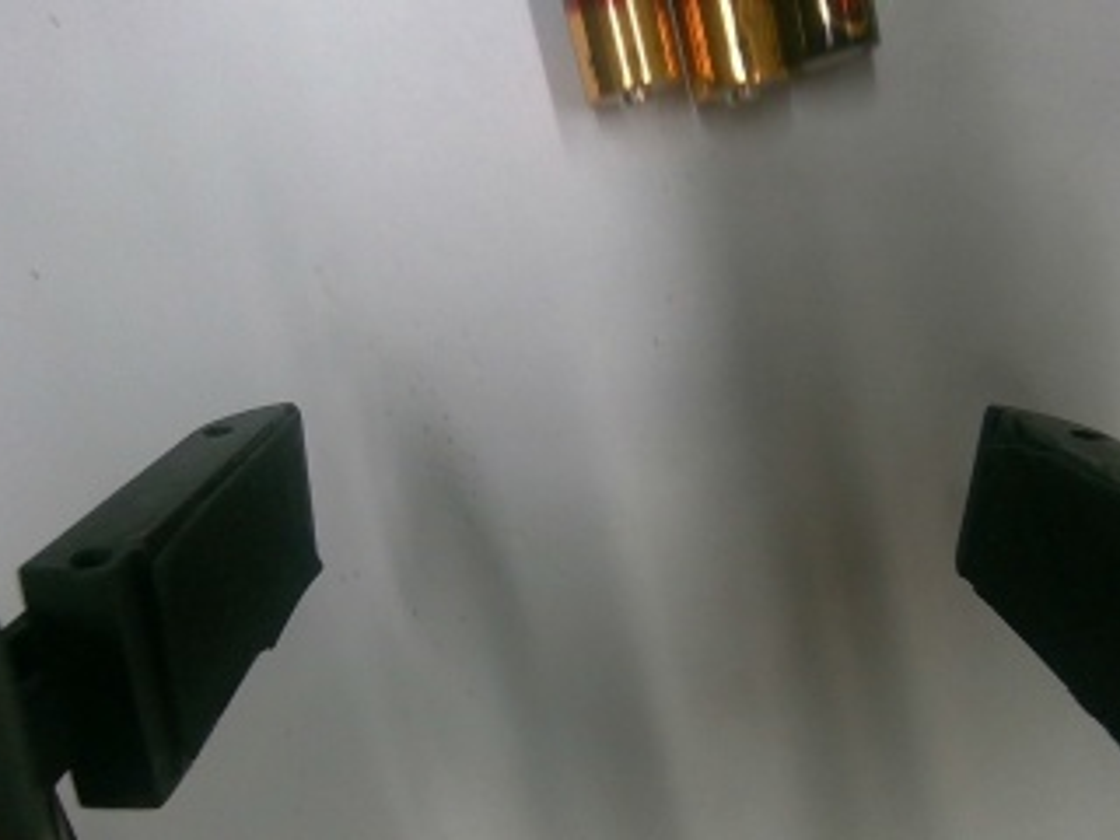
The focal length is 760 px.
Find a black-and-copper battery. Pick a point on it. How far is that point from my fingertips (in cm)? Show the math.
Where the fingertips would meet: at (632, 463), depth ≈ 11.2 cm
Black-and-copper battery: at (617, 78), depth ≈ 10.9 cm
Ahead = object depth − fingertip depth = 10.9 − 11.2 = -0.3 cm
Right of the fingertips ≈ -0.2 cm
Down from the fingertips ≈ -5.6 cm
Total distance = √(ahead² + right² + down²) = √((-0.3)² + (-0.2)² + (-5.6)²) = 5.6 cm
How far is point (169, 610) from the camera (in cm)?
6.7
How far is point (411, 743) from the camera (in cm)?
13.4
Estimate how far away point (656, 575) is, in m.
0.132
